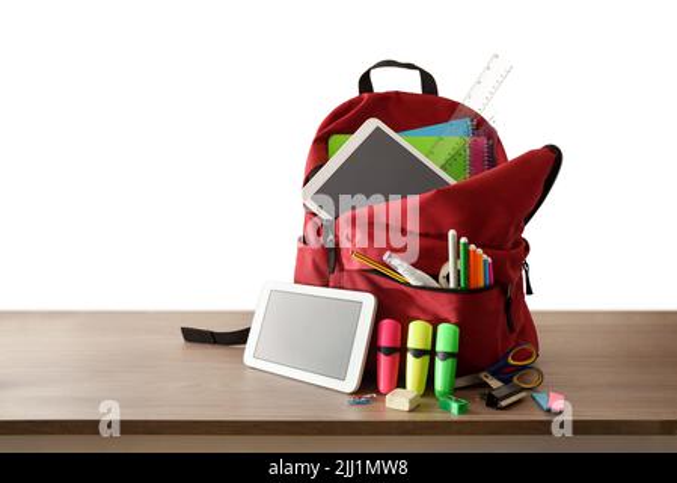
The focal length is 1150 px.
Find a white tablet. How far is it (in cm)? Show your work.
Location: (371, 172)
Edges: (303, 190), (425, 157)
Span in the image = √((425 − 303)² + (190 − 157)²) = 126 px
Actual span ≈ 17.8 cm
Distance = focal length × actual span / span in the image = 1150 × 17.8 / 126 = 162.5 cm
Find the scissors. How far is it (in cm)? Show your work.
Location: (510, 370)
Edges: (456, 385), (537, 358)
Span in the image = √((537 − 456)² + (385 − 358)²) = 85 px
Actual span ≈ 11.4 cm
Distance = focal length × actual span / span in the image = 1150 × 11.4 / 85 = 154.2 cm
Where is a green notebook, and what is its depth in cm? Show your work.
Location: (430, 148)
Edges: (329, 138), (469, 156)
Span in the image = √((469 − 329)² + (156 − 138)²) = 141 px
Actual span ≈ 20.7 cm
Distance = focal length × actual span / span in the image = 1150 × 20.7 / 141 = 168.8 cm
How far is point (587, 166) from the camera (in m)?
2.040
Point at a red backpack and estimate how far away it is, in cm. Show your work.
Location: (439, 212)
Edges: (364, 76), (502, 353)
Span in the image = √((502 − 364)² + (353 − 76)²) = 309 px
Actual span ≈ 40.9 cm
Distance = focal length × actual span / span in the image = 1150 × 40.9 / 309 = 152.2 cm
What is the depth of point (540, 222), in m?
2.052
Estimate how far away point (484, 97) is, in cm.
180.3
